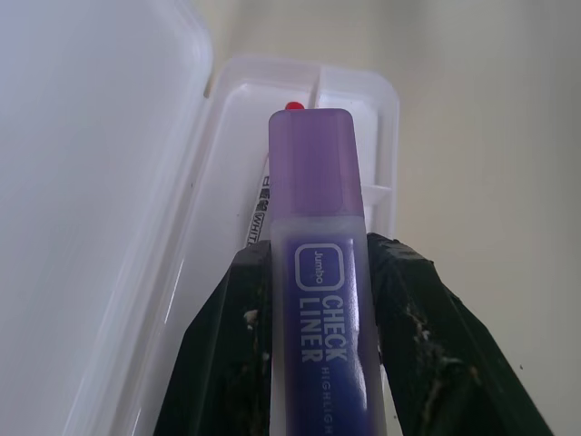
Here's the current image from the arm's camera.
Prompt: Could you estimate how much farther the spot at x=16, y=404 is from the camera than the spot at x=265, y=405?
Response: 0.033 metres

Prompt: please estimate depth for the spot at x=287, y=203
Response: 0.089 metres

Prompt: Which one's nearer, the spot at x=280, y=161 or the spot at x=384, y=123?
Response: The spot at x=280, y=161

